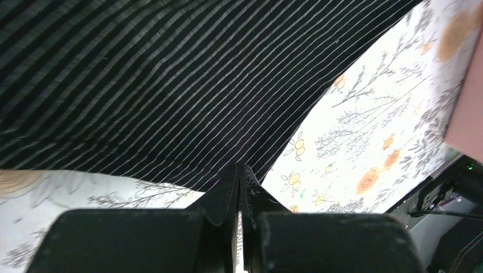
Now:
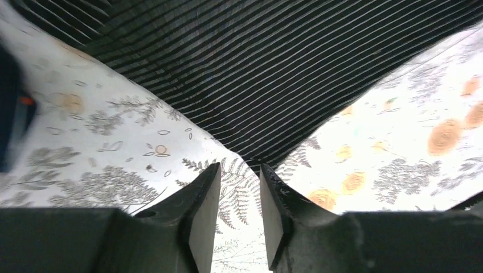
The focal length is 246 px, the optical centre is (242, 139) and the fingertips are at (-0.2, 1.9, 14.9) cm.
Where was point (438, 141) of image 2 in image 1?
[364, 184]
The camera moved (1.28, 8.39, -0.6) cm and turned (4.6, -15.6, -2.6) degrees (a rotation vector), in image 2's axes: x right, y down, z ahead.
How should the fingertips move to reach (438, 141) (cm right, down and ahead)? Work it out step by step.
In image 1: (364, 184)
Lens distortion: small
With the camera's turn undone = (364, 184) rotated by (-4.6, 15.6, 2.6) degrees = (464, 225)
Parallax in y = 225 - 141 = 84 px
Pixels from centre = 225 - 139 = 86 px
Depth = (focal length * move down - pixels from centre * move ahead) / parallax = (246 * 8.39 - 86 * (-0.6)) / 84 = (2063.94 - (-51.6)) / 84 = 2115.54 / 84 = 25.2 cm
Right of the camera: about 20.4 cm
Down from the camera: about 0.2 cm
Offset = (right, down, depth) - fingertips = (20.4, 0.2, 25.2) - (-0.2, 1.9, 14.9) = (20.6, -1.7, 10.3) cm
Is that point where the fingertips would close? no
